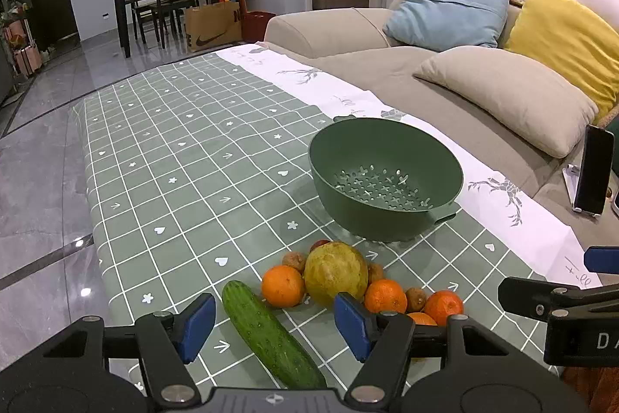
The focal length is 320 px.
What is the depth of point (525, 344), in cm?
26.1
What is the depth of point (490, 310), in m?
0.30
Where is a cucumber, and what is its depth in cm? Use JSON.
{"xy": [261, 331], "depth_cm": 27.8}
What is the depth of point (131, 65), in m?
2.37
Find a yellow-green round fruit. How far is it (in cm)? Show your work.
Position in the image: (336, 268)
Edges: (304, 283), (366, 264)
Span in pixels = √((366 − 304)² + (283 − 264)²) = 65 px
True span ≈ 6.3 cm
Depth = focal length × true span ÷ span in pixels = 320 × 6.3 ÷ 65 = 31.0 cm
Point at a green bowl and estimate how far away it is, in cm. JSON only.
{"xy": [386, 180], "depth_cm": 45.9}
